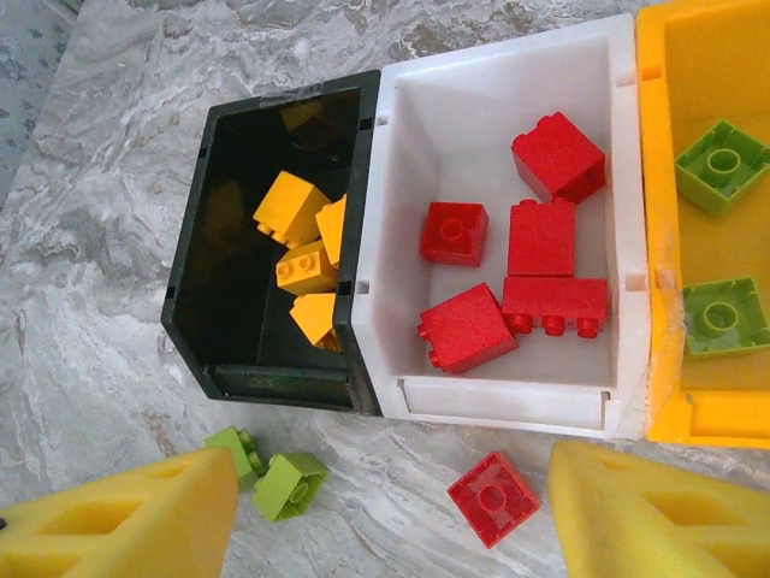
From the camera's view, which side of the square-set red brick at (560, 163), left or right, is farther from the gripper? Answer: right
To bring the square-set red brick at (560, 163) to the middle of the view, should the viewport pan right or left? Answer: right
